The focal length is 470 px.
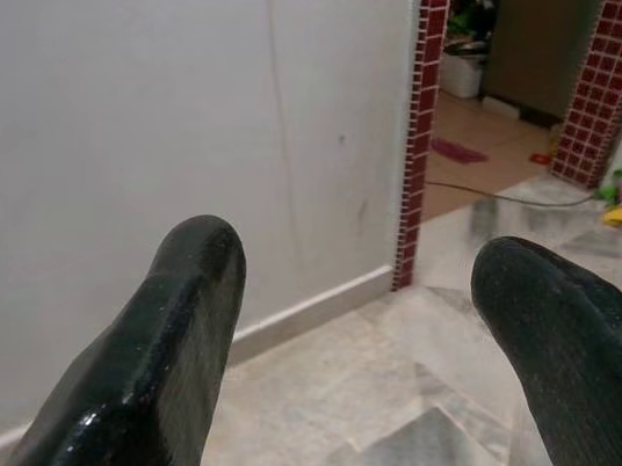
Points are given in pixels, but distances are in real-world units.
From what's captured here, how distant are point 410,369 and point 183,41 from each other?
0.800m

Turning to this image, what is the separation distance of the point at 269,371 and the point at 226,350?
1010 mm

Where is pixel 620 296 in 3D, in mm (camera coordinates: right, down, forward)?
(48, 10, 70)

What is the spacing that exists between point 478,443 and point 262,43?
33.14 inches

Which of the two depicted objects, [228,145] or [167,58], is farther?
[228,145]

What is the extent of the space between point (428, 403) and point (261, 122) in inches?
26.21

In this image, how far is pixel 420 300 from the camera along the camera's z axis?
121.8cm

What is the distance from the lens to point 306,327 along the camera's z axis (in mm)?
1140

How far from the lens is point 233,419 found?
97.1 cm

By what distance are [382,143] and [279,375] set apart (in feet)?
1.831

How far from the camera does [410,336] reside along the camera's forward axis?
112.3 centimetres

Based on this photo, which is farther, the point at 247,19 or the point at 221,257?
the point at 247,19

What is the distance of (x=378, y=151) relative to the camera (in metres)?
0.997

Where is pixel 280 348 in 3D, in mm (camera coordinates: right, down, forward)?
(-71, 272, 1113)

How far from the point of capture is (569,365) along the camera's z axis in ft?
0.228

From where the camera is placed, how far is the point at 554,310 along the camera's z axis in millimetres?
74

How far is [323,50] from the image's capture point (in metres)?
0.826

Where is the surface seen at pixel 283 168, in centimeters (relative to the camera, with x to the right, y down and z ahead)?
(-5.0, -12.2, 89.7)

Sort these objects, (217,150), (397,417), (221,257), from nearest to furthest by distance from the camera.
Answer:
1. (221,257)
2. (217,150)
3. (397,417)

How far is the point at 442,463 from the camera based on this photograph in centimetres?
87.7

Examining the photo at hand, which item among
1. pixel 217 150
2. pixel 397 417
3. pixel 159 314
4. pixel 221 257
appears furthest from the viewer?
pixel 397 417

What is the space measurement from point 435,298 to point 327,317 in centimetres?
29.6

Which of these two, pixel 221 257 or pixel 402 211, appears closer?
pixel 221 257
